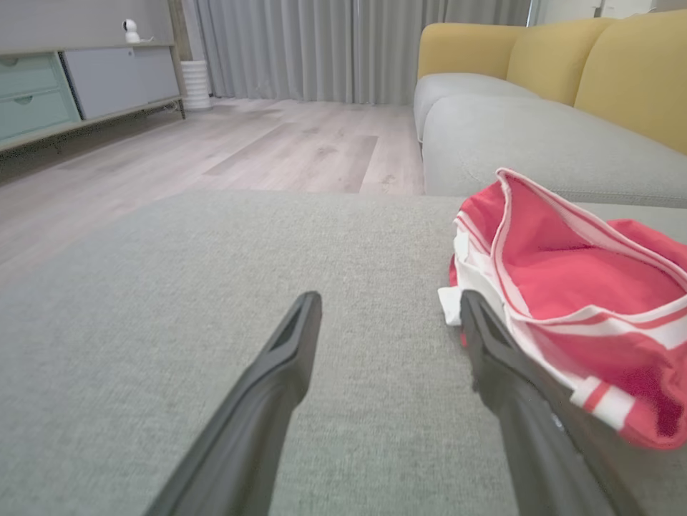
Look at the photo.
Query: Which is farther out, the point at x=278, y=294 or the point at x=21, y=222?
Result: The point at x=21, y=222.
Query: Which is more close to camera, the point at x=314, y=61 or the point at x=666, y=86?
Result: The point at x=666, y=86.
Query: The point at x=226, y=96 is how far from the camera?
Result: 3.70 m.
Query: Tell me how far it is between the point at x=278, y=294 and the point at x=506, y=22.
Result: 3.69 m.
Query: Give me the range from the camera to the point at x=506, y=22.
Result: 2.93 m.
